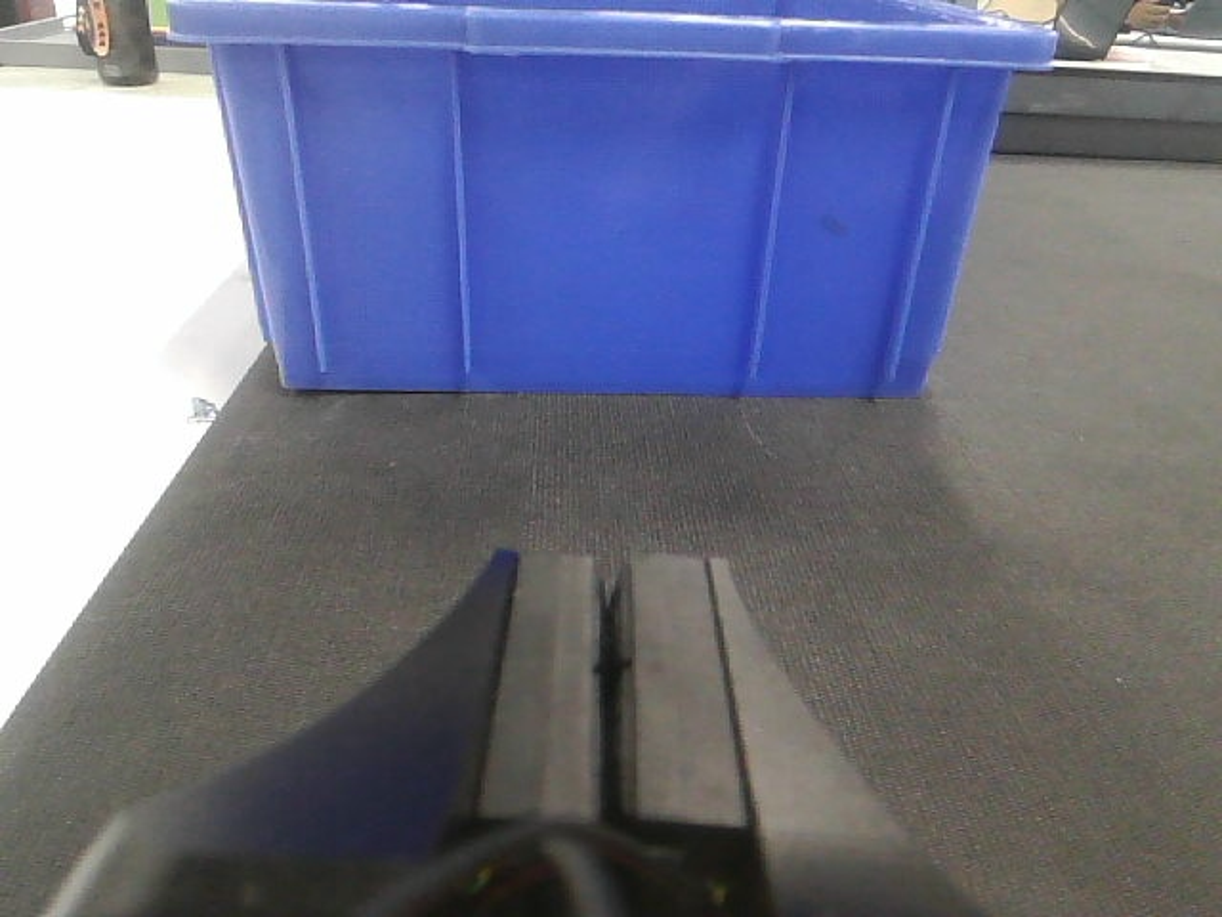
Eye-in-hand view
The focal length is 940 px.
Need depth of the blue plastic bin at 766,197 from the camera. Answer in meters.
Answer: 0.406 m.
